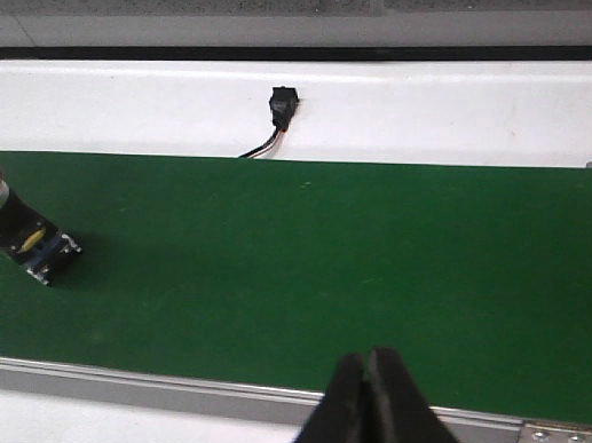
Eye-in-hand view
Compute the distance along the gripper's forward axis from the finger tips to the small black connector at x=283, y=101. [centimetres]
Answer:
39.0 cm
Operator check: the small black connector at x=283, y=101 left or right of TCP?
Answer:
left
